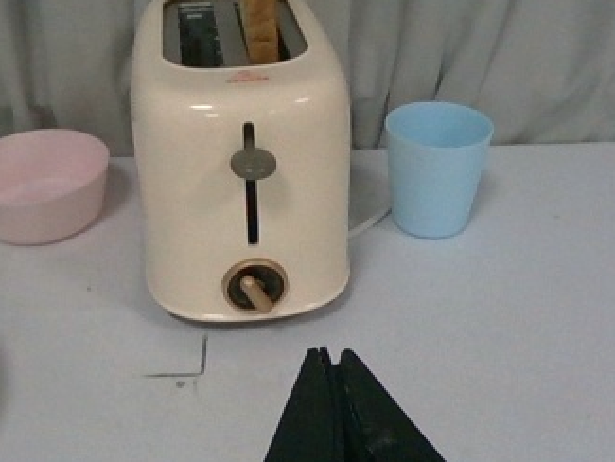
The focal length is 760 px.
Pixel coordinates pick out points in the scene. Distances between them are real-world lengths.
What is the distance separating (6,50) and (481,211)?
398 mm

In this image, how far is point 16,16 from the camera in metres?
0.568

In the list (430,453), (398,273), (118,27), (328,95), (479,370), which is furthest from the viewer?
(118,27)

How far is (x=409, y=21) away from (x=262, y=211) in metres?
0.254

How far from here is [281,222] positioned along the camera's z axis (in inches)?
17.22

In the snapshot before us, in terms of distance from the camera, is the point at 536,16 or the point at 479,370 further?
the point at 536,16

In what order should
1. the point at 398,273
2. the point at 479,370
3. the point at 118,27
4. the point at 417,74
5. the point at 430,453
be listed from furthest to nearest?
1. the point at 417,74
2. the point at 118,27
3. the point at 398,273
4. the point at 479,370
5. the point at 430,453

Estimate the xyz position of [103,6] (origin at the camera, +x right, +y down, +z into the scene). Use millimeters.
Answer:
(-159, -175, 567)

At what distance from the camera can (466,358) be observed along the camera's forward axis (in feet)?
1.538

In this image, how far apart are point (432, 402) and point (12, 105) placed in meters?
0.414

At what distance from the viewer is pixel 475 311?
1.661ft

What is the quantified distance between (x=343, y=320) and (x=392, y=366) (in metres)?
0.048

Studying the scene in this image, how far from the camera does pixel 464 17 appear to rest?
602mm

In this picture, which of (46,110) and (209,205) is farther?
(46,110)

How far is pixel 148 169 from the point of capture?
16.94 inches

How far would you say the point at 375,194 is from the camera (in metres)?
0.619

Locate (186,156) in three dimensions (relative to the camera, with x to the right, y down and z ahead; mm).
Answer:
(-67, -42, 413)

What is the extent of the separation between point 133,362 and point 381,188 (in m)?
0.263

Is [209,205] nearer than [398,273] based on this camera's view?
Yes

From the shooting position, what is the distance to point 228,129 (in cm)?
40.6

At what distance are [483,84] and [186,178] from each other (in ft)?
1.074

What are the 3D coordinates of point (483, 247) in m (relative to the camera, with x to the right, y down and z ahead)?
(0.128, 0.011, 0.568)

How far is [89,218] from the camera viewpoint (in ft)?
1.883
